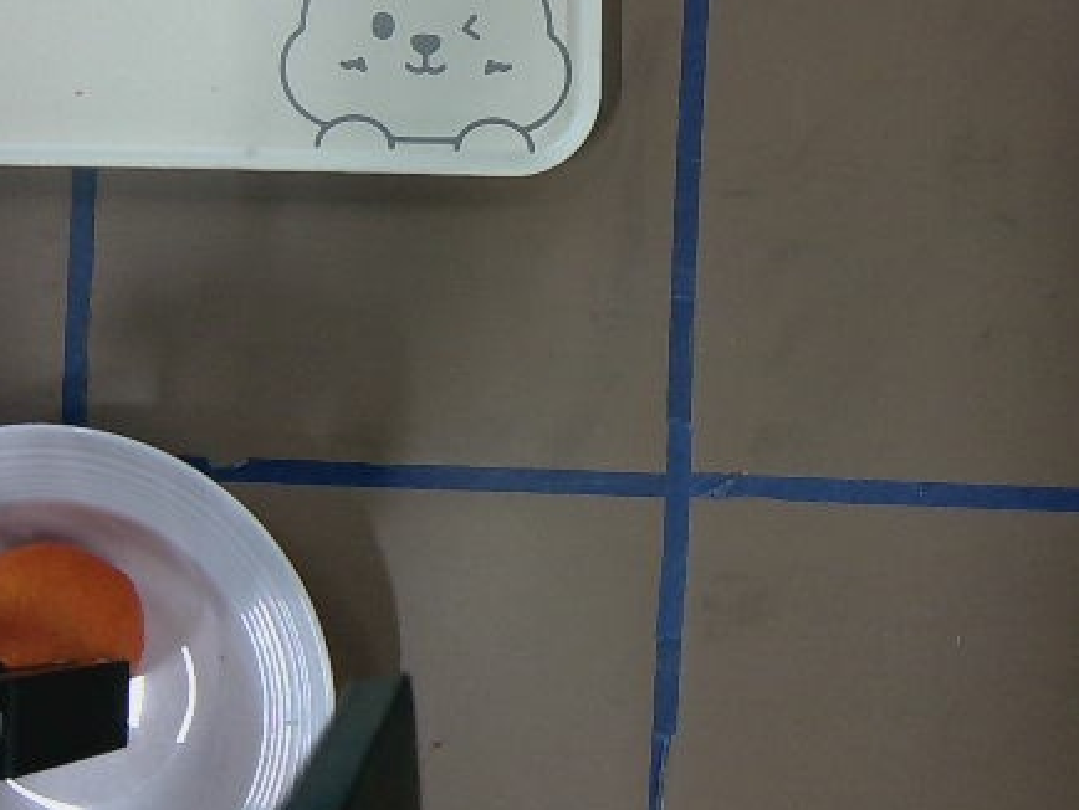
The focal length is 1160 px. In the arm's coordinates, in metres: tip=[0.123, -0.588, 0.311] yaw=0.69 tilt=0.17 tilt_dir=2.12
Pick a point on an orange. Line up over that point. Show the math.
Orange: at (41, 602)
Spot straight below the gripper: (690, 460)
Gap right in the picture ~ -0.234 m
Gap up in the picture ~ -0.038 m
Picture right, in the arm's axes = (cos(yaw), sin(yaw)) = (cos(0.69), sin(0.69)) = (0.771, 0.637)
Picture up, in the arm's axes = (-sin(yaw), cos(yaw)) = (-0.637, 0.771)
Move = gap right * picture right + gap up * picture up = -0.234 * (0.771, 0.637) + (-0.038) * (-0.637, 0.771) = (-0.156, -0.178) m
New position = tip + move = (0.123, -0.588) + (-0.156, -0.178) = (-0.033, -0.766) m
Length of the move = sqrt((-0.156)**2 + (-0.178)**2) = 0.237 m
Lined up before moving (within 0.02 m)? 0.237 >= 0.02, so no
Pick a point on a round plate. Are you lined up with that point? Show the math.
Round plate: at (229, 706)
Spot straight below the gripper: (690, 460)
Gap right in the picture ~ -0.186 m
Gap up in the picture ~ -0.092 m
Picture right, in the arm's axes = (cos(yaw), sin(yaw)) = (cos(0.69), sin(0.69)) = (0.771, 0.637)
Picture up, in the arm's axes = (-sin(yaw), cos(yaw)) = (-0.637, 0.771)
Move = gap right * picture right + gap up * picture up = -0.186 * (0.771, 0.637) + (-0.092) * (-0.637, 0.771) = (-0.085, -0.189) m
New position = tip + move = (0.123, -0.588) + (-0.085, -0.189) = (0.038, -0.777) m
Length of the move = sqrt((-0.085)**2 + (-0.189)**2) = 0.207 m
Lined up (within 0.02 m)? 0.207 >= 0.02, so no
